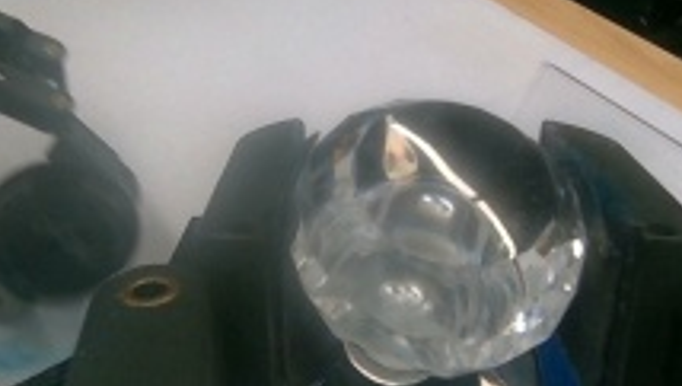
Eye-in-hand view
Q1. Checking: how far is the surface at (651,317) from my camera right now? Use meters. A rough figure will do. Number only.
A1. 0.07

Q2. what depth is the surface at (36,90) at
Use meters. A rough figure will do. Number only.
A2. 0.26

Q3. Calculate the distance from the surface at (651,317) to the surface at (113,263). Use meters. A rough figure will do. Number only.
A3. 0.21

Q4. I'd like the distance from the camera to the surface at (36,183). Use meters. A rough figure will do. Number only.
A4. 0.25

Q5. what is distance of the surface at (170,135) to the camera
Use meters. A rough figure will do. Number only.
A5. 0.39

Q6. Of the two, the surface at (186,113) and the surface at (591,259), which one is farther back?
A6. surface at (186,113)

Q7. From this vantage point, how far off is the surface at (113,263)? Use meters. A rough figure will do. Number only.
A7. 0.25

